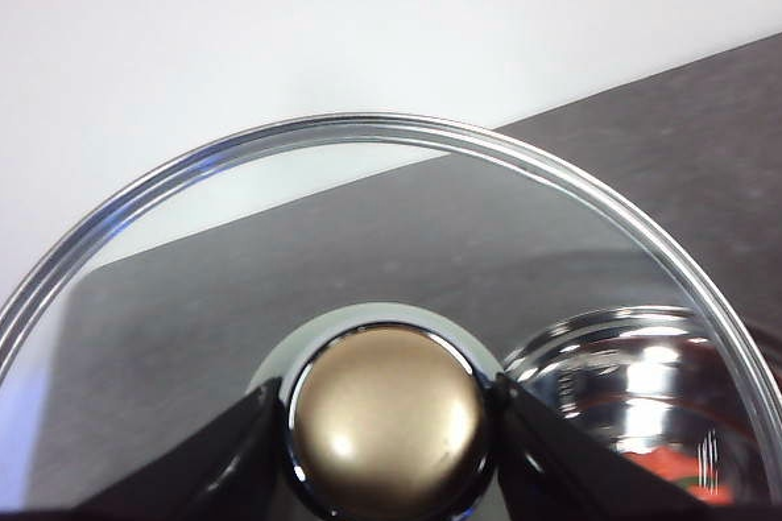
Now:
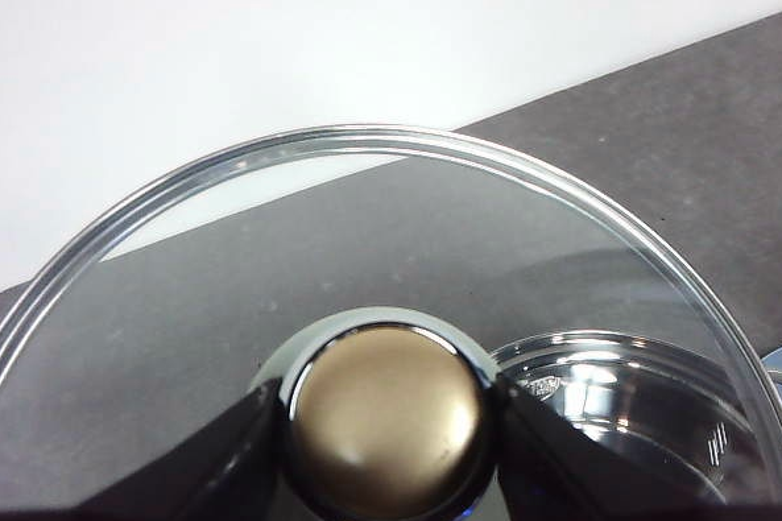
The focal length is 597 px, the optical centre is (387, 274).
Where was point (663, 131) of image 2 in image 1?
[730, 124]
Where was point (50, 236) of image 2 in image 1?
hidden
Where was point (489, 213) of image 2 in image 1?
[550, 202]
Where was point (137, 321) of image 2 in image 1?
[213, 296]
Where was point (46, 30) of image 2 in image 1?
[141, 25]
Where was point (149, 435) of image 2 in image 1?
[225, 400]
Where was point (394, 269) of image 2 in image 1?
[455, 254]
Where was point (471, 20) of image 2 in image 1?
[537, 14]
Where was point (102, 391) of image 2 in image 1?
[181, 358]
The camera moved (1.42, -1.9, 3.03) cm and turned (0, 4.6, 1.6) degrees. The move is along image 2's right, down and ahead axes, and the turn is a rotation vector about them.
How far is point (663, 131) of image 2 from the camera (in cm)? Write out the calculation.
In image 1: (730, 124)
Lens distortion: small
With the camera's turn undone = (730, 124) rotated by (0, -4.6, -1.6) degrees = (665, 122)
Parallax in y = 122 - 131 = -9 px, too small to triangulate
Estimated depth ~ 77.3 cm
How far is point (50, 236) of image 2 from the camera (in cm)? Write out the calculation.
In image 1: hidden, so can't triangulate
Estimated depth ~ 75.9 cm
